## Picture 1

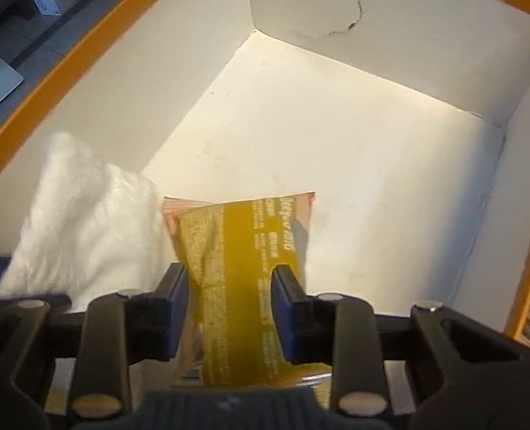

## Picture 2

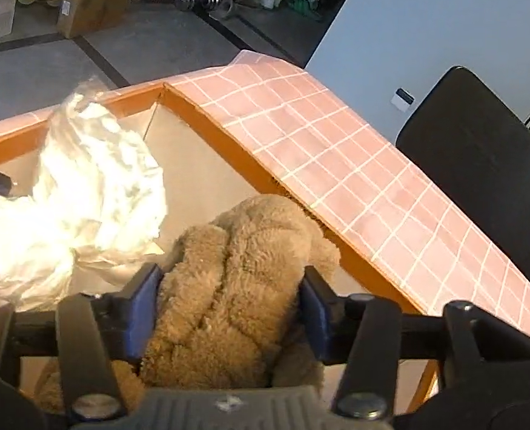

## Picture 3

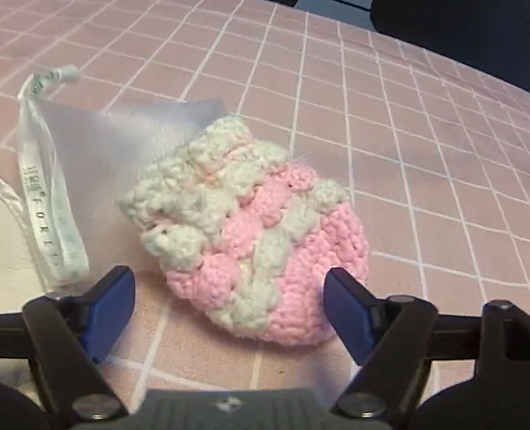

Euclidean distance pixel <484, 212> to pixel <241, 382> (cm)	21.3
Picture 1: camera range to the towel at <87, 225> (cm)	19.2
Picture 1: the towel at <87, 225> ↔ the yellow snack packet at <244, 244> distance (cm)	8.1
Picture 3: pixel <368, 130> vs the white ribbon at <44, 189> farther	pixel <368, 130>
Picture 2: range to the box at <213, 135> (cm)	24.9
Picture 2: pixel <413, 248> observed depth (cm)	47.4
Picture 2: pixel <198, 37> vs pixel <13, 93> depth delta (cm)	82.3
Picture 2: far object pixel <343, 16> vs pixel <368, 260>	pixel <343, 16>
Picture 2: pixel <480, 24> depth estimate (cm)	158.5
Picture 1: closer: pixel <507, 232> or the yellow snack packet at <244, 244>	pixel <507, 232>
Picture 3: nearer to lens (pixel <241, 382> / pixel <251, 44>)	pixel <241, 382>
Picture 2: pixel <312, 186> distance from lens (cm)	46.4
